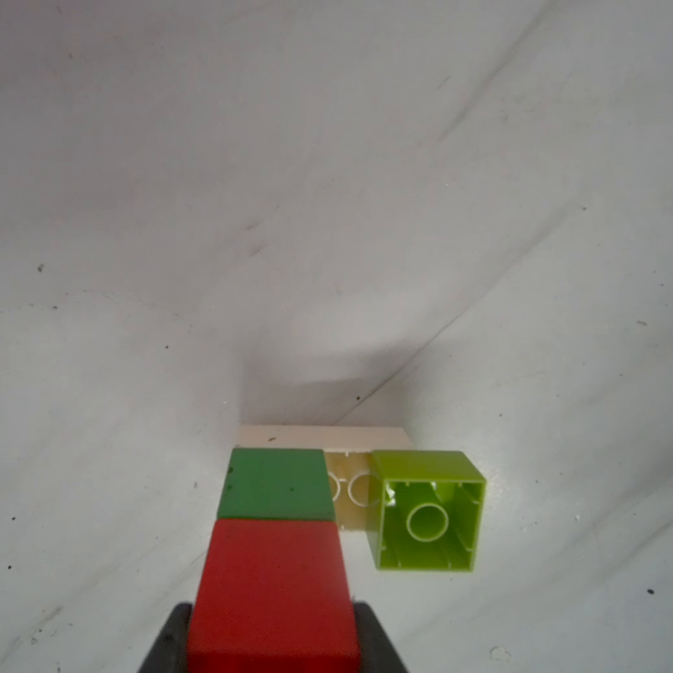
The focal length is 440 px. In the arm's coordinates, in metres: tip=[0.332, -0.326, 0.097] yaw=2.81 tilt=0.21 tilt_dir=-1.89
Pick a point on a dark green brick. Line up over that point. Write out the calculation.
Dark green brick: at (261, 495)
Going straight down, the gripper lands at: (275, 630)
Offset right in the picture: about -0.004 m
Offset up in the picture: about 0.018 m
Picture right, in the arm's axes = (cos(yaw), sin(yaw)) = (cos(2.81), sin(2.81)) = (-0.946, 0.326)
Picture up, in the arm's axes = (-sin(yaw), cos(yaw)) = (-0.326, -0.946)
Move = offset right * picture right + offset up * picture up = -0.004 * (-0.946, 0.326) + 0.018 * (-0.326, -0.946) = (-0.002, -0.018) m
Goal = tip + move = (0.332, -0.326) + (-0.002, -0.018) = (0.330, -0.344) m
Distance to move = sqrt((-0.002)^2 + (-0.018)^2) = 0.018 m
Lined up to begin with (within 0.02 m)? 0.018 < 0.02, so yes
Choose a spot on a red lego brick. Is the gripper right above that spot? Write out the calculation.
Red lego brick: at (274, 640)
Going straight down, the gripper lands at: (275, 630)
Offset right in the picture: about 0.000 m
Offset up in the picture: about 0.016 m (as if seen from straight overhead; perspective puts the point's pixel below the landing spot)
Picture right, in the arm's axes = (cos(yaw), sin(yaw)) = (cos(2.81), sin(2.81)) = (-0.946, 0.326)
Picture up, in the arm's axes = (-sin(yaw), cos(yaw)) = (-0.326, -0.946)
Move = offset right * picture right + offset up * picture up = 0.000 * (-0.946, 0.326) + 0.016 * (-0.326, -0.946) = (-0.005, -0.015) m
Goal = tip + move = (0.332, -0.326) + (-0.005, -0.015) = (0.327, -0.341) m
Distance to move = sqrt((-0.005)^2 + (-0.015)^2) = 0.016 m
Lined up (within 0.02 m)? 0.016 < 0.02, so yes
